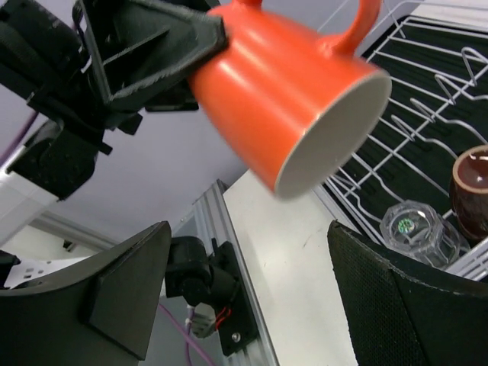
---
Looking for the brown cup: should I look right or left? Right.
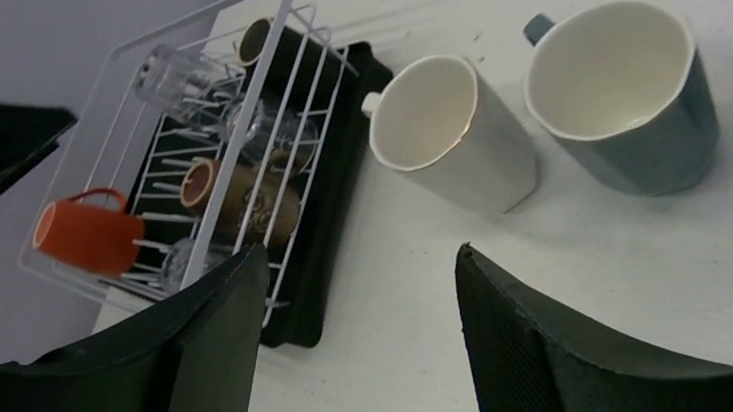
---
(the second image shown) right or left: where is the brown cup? Left.
